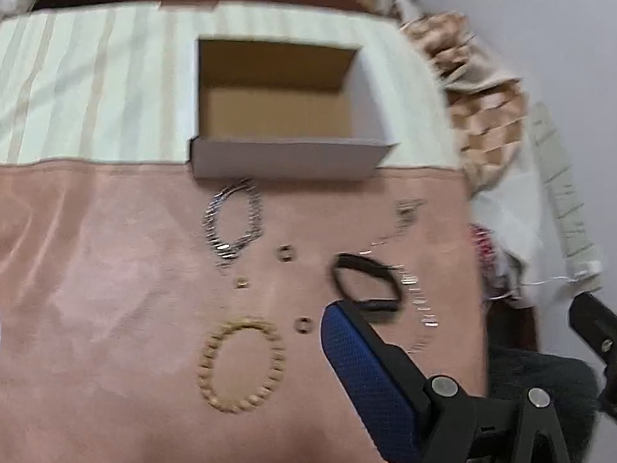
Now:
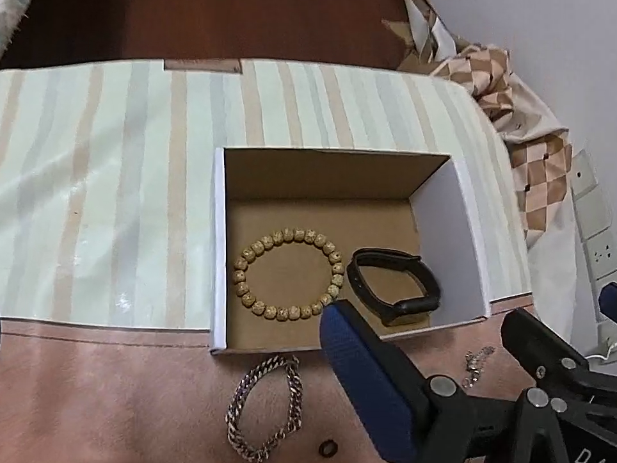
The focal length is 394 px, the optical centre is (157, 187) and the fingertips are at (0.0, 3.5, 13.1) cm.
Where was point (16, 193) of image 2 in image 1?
[53, 83]
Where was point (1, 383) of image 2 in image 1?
[34, 206]
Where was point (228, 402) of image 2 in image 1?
[205, 211]
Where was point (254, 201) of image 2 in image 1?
[224, 84]
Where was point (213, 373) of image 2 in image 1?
[193, 192]
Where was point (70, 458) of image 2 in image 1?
[84, 258]
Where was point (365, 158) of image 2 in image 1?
[301, 49]
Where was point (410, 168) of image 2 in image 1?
[336, 60]
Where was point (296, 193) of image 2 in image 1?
[253, 78]
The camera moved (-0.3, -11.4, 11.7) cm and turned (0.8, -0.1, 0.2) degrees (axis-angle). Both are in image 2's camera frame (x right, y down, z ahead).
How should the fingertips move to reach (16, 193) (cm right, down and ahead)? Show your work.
In image 1: (53, 83)
Lens distortion: too large to triangulate
Depth by eye ≈ 30.0 cm
Right of the camera ≈ -11.3 cm
Down from the camera ≈ 0.5 cm
Offset = (right, down, depth) − fingertips = (-11.3, 0.5, 30.0) − (0.0, 3.5, 13.1) = (-11.3, -3.0, 16.9) cm
If I closed now, would that point be between the fingertips? no
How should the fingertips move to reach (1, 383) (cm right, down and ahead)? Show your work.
In image 1: (34, 206)
Lens distortion: too large to triangulate
Depth by eye ≈ 23.4 cm
Right of the camera ≈ -10.9 cm
Down from the camera ≈ 13.6 cm
Offset = (right, down, depth) − fingertips = (-10.9, 13.6, 23.4) − (0.0, 3.5, 13.1) = (-10.9, 10.1, 10.3) cm
If I closed now, would that point be between the fingertips? no
